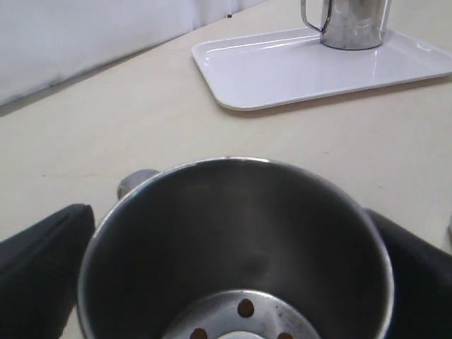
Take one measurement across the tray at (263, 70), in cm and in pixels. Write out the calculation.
Actual size ≈ 26.4 cm
Edges: (206, 79), (432, 46)
Size in pixels = √((432 − 206)² + (79 − 46)²) = 228 px
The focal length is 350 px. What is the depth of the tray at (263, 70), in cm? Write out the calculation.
Distance = focal length × actual size ÷ size in pixels = 350 × 26.4 ÷ 228 = 40.5 cm
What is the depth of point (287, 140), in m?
0.278
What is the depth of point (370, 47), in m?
0.422
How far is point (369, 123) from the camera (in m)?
0.291
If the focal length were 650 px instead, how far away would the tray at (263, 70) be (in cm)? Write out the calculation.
Distance = focal length × actual size ÷ size in pixels = 650 × 26.4 ÷ 228 = 75.3 cm
